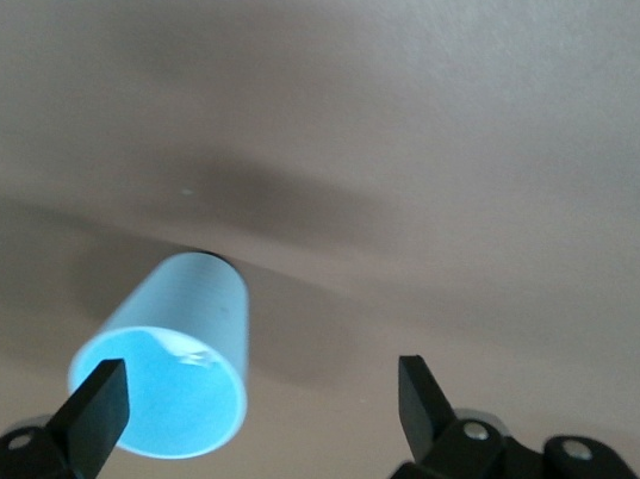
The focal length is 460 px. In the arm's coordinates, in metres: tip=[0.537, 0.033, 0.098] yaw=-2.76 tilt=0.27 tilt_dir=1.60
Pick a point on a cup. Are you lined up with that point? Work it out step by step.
Cup: pixel (179, 333)
Where the gripper would land: (290, 238)
Error right in the image ≈ -0.038 m
Error up in the image ≈ -0.005 m
Image right, in the arm's axes = (cos(yaw), sin(yaw)) = (cos(-2.76), sin(-2.76)) = (-0.928, -0.372)
Image up, in the arm's axes = (-sin(yaw), cos(yaw)) = (0.372, -0.928)
Move = error right × image right + error up × image up = -0.038 × (-0.928, -0.372) + (-0.005) × (0.372, -0.928) = (0.033, 0.019) m
Target = tip + move = (0.537, 0.033) + (0.033, 0.019) = (0.570, 0.052) m
Distance to move = √(0.033² + 0.019²) = 0.038 m
Lined up (within 0.02 m)? 0.038 ≥ 0.02, so no
